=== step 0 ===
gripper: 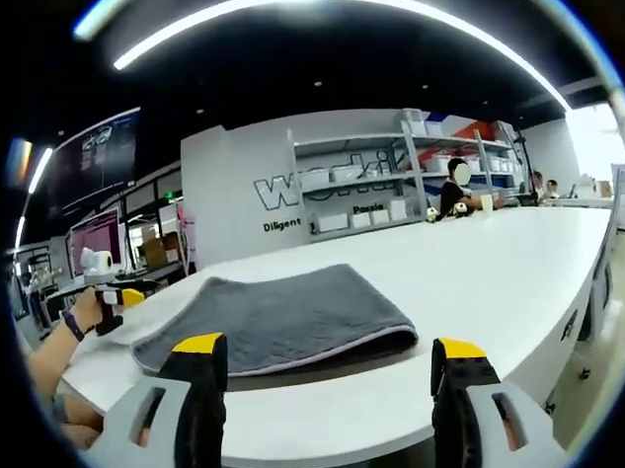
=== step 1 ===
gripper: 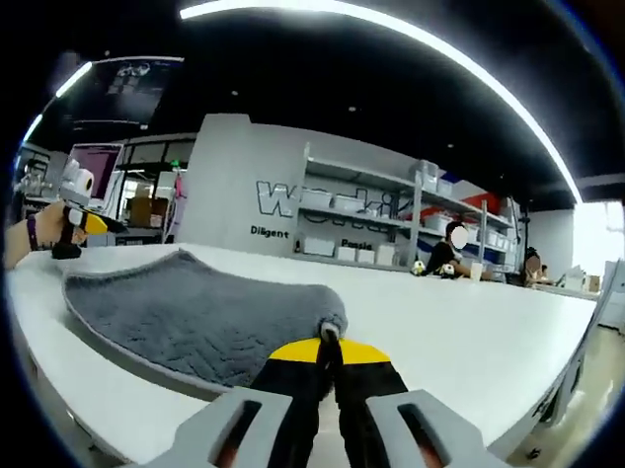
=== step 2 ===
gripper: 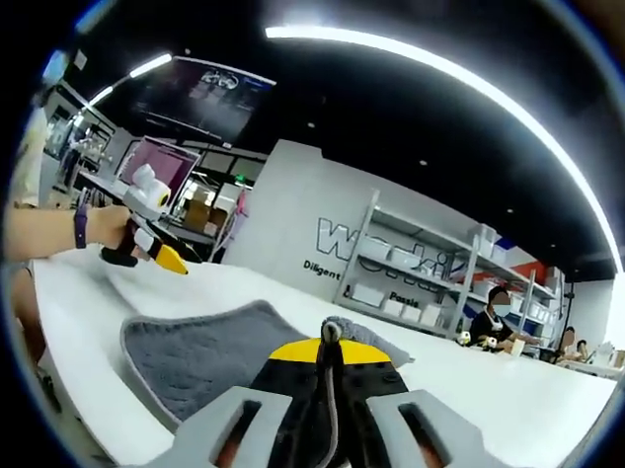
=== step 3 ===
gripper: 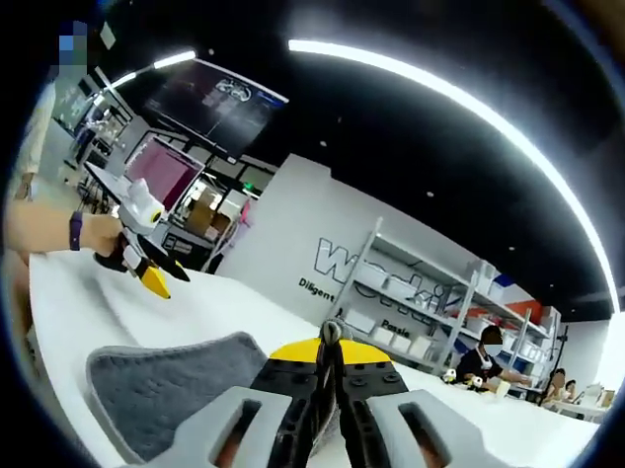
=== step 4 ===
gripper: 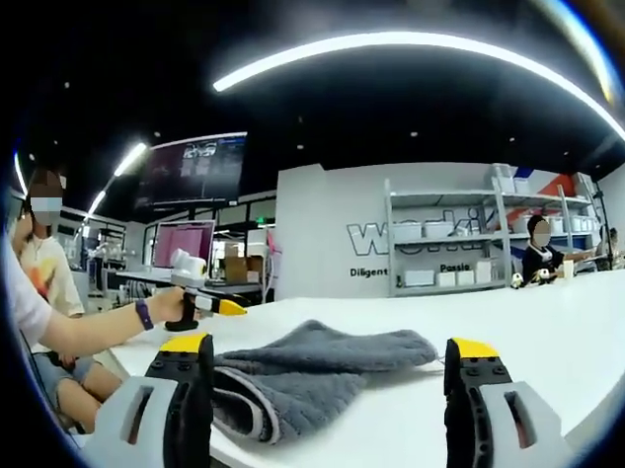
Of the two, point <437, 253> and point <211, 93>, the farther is point <437, 253>.
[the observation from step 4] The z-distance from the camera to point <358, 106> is 2.17 m.
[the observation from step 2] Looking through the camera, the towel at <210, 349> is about 0.20 m away.
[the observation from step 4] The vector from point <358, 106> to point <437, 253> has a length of 2.19 m.
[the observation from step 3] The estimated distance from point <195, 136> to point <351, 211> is 2.58 m.
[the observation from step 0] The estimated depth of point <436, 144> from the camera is 2.67 m.
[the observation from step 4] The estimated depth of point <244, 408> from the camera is 0.13 m.
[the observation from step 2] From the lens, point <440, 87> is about 1.33 m away.
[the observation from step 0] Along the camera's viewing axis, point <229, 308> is 0.33 m out.
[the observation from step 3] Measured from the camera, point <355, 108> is 2.08 m away.
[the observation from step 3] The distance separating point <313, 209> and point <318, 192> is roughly 0.27 m.
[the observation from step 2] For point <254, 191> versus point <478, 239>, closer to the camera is point <478, 239>.
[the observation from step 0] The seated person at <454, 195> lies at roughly 1.65 m from the camera.
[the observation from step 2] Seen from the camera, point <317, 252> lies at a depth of 2.85 m.
